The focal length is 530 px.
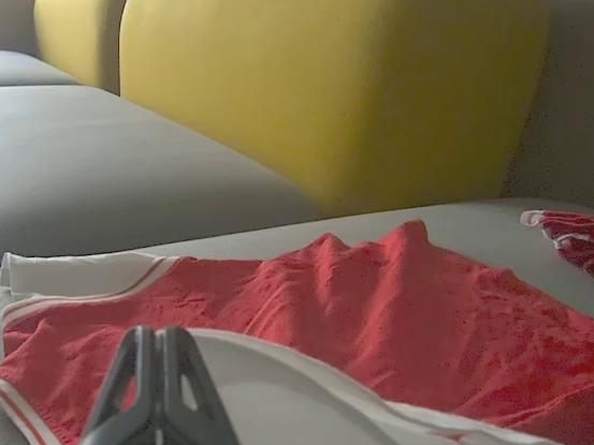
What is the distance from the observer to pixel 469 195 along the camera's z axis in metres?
0.942

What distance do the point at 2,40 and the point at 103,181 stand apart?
2.124m

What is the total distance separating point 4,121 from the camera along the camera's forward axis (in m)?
0.957

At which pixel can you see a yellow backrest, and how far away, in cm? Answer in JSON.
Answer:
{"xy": [326, 59], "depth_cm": 86.2}

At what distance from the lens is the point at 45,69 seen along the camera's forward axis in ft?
5.669

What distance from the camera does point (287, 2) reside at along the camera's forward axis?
933mm

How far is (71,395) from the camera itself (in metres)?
0.280

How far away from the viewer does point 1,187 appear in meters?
0.656

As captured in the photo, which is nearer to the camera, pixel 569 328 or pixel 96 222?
pixel 569 328

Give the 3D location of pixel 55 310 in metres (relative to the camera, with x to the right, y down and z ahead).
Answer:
(-0.166, 0.061, 0.340)

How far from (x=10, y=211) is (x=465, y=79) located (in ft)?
2.177

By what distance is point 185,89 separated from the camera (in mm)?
1231

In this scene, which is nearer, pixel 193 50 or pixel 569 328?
pixel 569 328

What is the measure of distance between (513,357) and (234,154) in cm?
63.9

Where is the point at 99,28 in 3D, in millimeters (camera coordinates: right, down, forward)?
(-632, -641, 1653)

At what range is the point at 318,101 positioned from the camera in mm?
877

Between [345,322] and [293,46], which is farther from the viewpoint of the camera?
[293,46]

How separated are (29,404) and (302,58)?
0.747 meters
